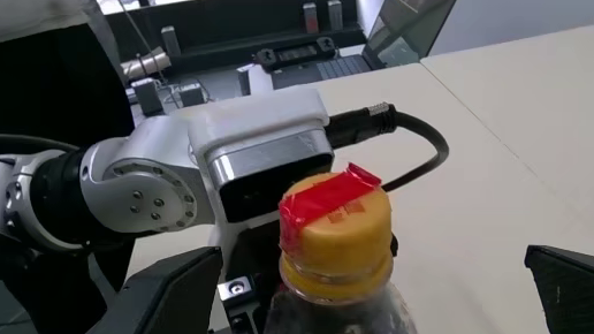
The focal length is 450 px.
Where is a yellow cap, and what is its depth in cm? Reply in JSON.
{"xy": [339, 260], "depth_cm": 10.2}
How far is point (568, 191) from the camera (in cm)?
42.7
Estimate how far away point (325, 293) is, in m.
0.109
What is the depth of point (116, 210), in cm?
25.0
